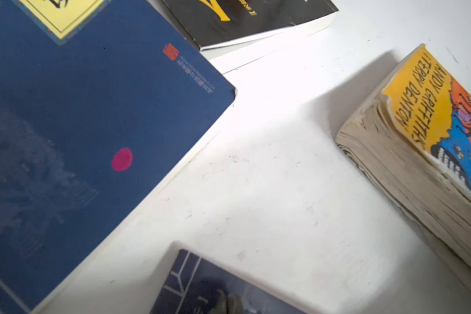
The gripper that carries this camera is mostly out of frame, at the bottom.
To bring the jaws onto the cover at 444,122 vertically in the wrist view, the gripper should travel 56 mm up.
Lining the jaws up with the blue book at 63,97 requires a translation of 74 mm left and 73 mm up.
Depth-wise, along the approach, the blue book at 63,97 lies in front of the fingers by 45 mm.
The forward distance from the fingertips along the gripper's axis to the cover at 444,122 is 71 mm.
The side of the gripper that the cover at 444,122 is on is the right.
